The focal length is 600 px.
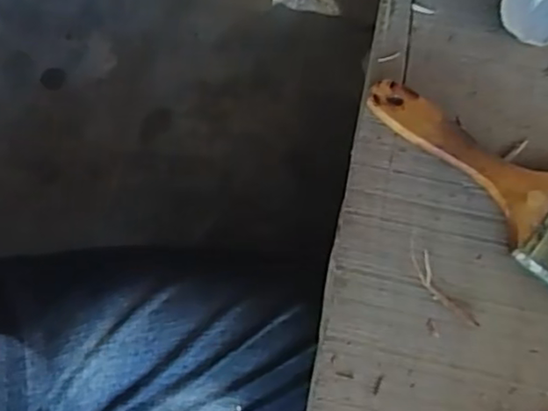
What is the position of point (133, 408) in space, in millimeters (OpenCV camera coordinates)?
(-96, 139, 404)

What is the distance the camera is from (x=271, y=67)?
0.774 metres

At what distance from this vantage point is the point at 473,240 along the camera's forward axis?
1.223 feet

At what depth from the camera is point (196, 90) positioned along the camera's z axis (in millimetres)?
737

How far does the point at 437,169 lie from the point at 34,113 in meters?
0.508

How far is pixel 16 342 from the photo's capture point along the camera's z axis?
14.46 inches

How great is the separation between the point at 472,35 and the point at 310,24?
41.9cm

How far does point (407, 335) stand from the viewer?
1.147 feet

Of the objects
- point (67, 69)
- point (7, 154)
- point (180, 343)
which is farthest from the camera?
point (67, 69)

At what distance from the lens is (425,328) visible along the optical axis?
0.352 metres

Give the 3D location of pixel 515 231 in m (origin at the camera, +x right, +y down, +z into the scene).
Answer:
(0.139, 0.015, 0.370)

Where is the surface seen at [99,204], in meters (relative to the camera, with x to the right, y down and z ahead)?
(-0.202, -0.002, 0.679)

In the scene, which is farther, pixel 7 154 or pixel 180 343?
pixel 7 154

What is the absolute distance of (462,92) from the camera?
16.07 inches

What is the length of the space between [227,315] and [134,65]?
430mm

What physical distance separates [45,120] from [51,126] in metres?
0.012

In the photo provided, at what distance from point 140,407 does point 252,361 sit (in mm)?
83

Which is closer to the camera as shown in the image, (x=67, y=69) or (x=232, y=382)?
(x=232, y=382)

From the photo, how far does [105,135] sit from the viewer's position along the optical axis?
0.698 metres

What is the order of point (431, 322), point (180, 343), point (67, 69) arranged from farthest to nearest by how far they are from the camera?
point (67, 69), point (180, 343), point (431, 322)

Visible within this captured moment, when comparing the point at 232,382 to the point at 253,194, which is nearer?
the point at 232,382

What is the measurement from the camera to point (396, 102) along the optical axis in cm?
39.0

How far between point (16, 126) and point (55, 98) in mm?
59
